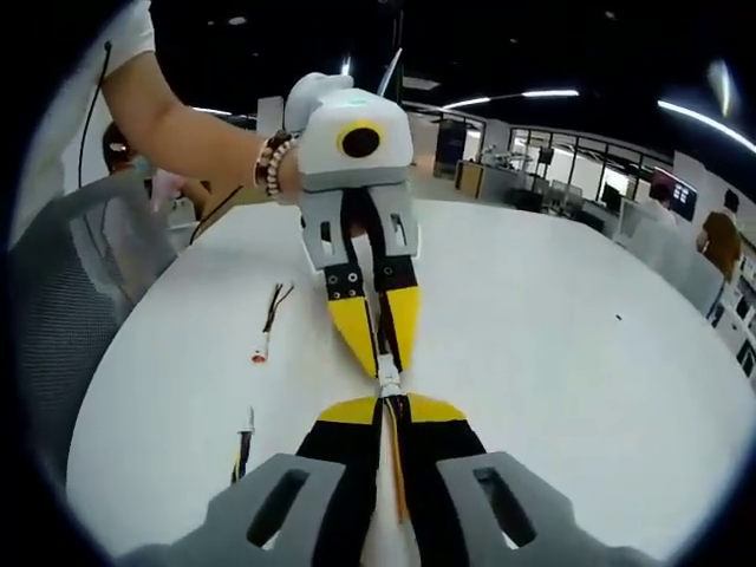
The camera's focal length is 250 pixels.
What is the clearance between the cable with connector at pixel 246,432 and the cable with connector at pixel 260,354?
3.9 centimetres.
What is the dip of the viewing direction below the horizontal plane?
31°.
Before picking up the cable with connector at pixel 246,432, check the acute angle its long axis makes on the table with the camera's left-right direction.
88°.
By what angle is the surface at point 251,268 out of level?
0°.
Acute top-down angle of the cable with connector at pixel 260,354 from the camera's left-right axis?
83°.
